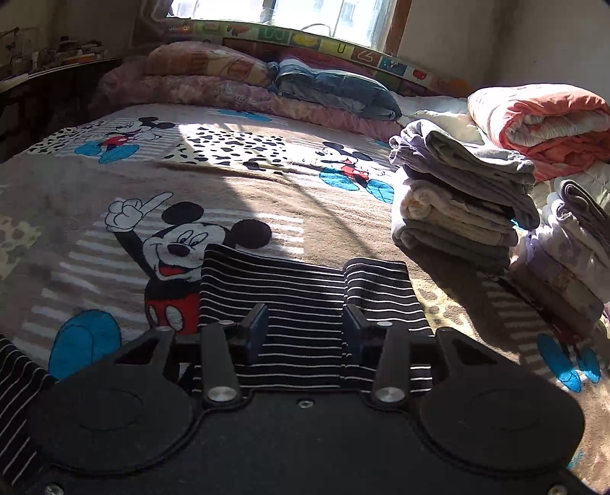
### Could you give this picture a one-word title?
Laundry

### closer one? the striped garment @ <305, 305> / point <314, 27>
The striped garment @ <305, 305>.

### Tell me the distance from the viewpoint to point <257, 246>.
About 353 mm.

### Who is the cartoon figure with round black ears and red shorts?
It is Mickey Mouse.

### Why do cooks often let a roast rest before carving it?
To help it keep its juices

### Please determine how far apart the striped garment @ <305, 305> and point <448, 33> are.
About 1889 mm.

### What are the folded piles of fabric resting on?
A bed with a printed cover

